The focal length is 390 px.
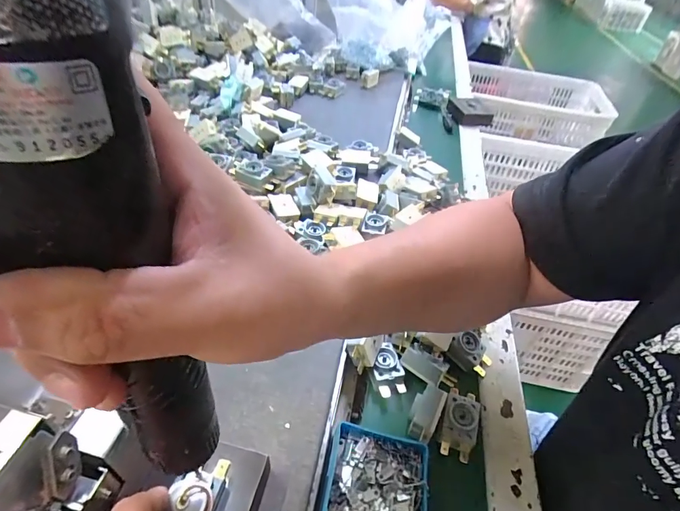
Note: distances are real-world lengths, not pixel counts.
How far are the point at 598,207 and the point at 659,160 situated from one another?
0.123 feet

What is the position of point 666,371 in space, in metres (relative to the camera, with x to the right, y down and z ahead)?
(0.188, 0.067, 0.224)

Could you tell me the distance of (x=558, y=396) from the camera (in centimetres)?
116.4

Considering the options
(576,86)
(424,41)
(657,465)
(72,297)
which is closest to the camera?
(72,297)

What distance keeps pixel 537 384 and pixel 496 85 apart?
3.880ft

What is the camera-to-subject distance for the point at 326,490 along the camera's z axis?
266mm

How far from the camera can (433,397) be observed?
320 millimetres

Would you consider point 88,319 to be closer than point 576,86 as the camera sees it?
Yes

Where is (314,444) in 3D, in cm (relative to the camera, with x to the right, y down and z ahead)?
(-1.8, 13.6, 28.1)

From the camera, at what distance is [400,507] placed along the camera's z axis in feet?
0.870

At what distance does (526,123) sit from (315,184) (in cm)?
114.6

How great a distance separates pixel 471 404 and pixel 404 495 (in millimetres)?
95

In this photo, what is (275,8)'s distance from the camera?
72.9 cm

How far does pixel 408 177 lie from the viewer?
55.8cm

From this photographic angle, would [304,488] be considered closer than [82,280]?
No

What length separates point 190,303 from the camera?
99mm

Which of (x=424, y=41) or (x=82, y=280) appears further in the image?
(x=424, y=41)

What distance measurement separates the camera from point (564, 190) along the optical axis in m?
0.263

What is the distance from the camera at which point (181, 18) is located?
2.123 feet

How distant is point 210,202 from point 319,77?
2.251 ft

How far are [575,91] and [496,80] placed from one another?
0.304 meters

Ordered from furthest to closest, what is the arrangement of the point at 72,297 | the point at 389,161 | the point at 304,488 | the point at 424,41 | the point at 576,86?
the point at 576,86 → the point at 424,41 → the point at 389,161 → the point at 304,488 → the point at 72,297

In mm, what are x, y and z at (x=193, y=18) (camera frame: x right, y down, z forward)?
(-243, -394, 648)
